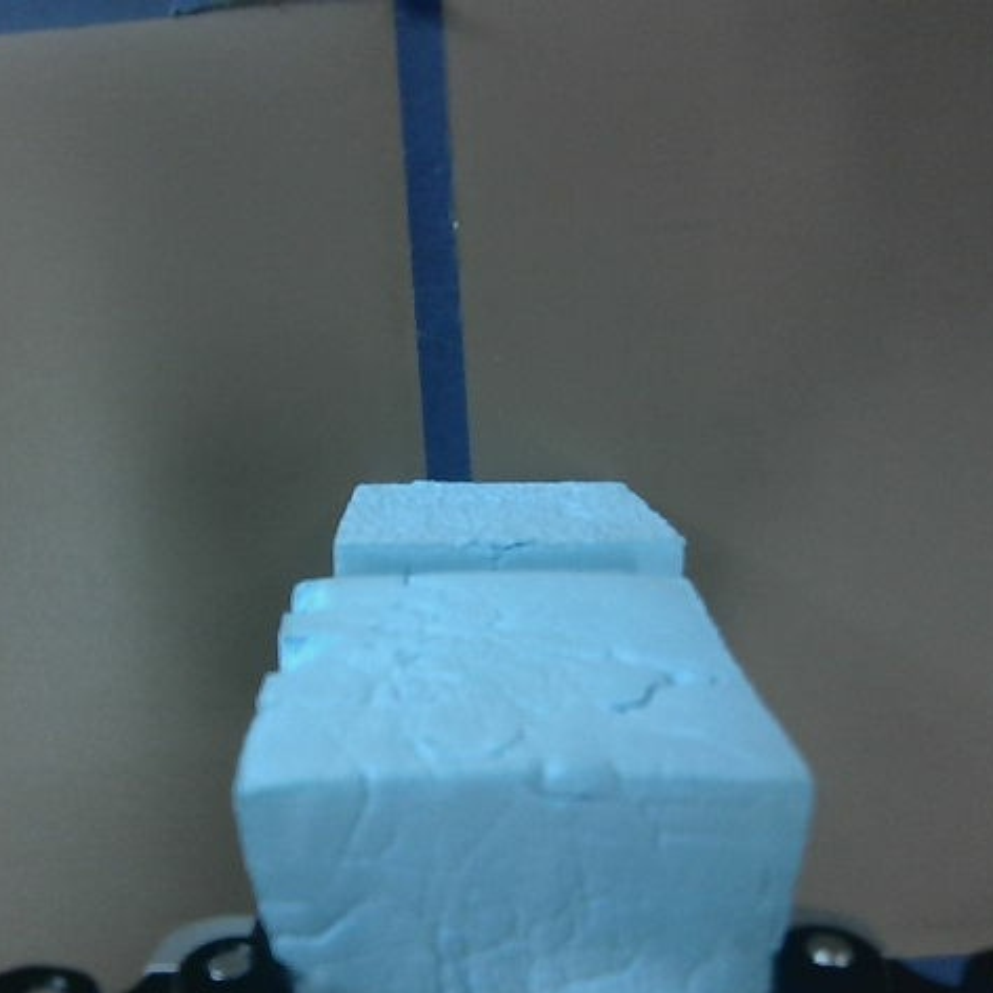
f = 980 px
Q1. I'm trying to aim at the block at pixel <426, 524> — tell me the sideways and up/down shift.
[A] left by 0 in and down by 2 in [B] left by 0 in and up by 2 in
A1. [B]

Q2. How far in front of the end effector tip, along its axis, is the block at pixel <426, 524> in inches? Roughly is fine.
A2. 1 in

